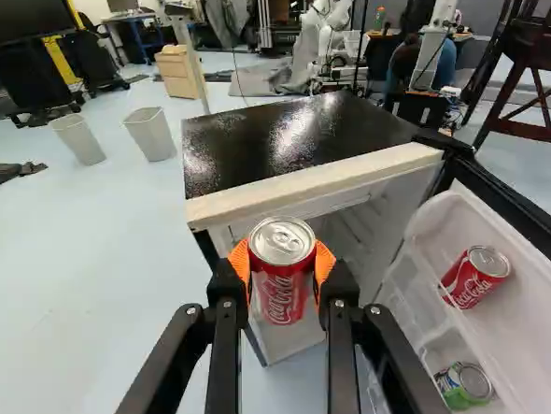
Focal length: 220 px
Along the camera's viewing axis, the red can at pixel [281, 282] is 0.181 metres out.
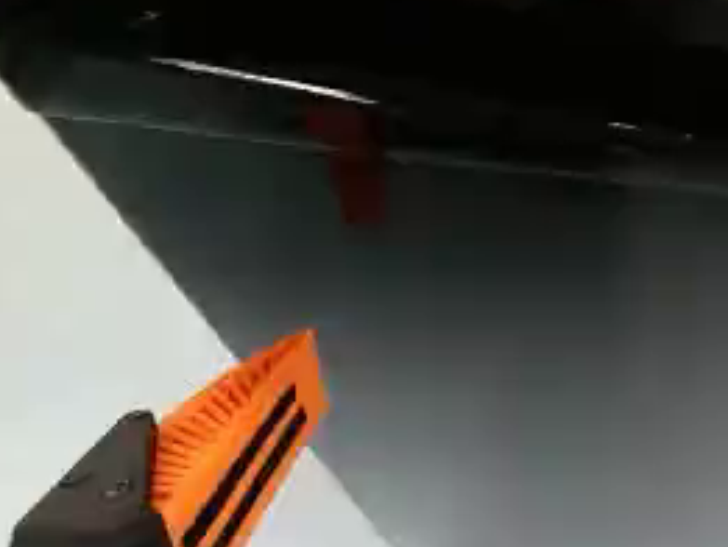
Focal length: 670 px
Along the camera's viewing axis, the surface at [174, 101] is 0.154 metres out.
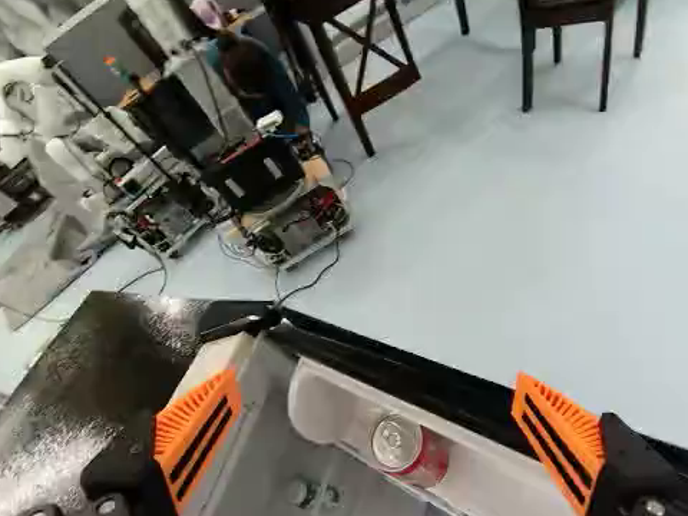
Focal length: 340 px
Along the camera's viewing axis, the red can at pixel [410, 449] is 0.277 metres out.
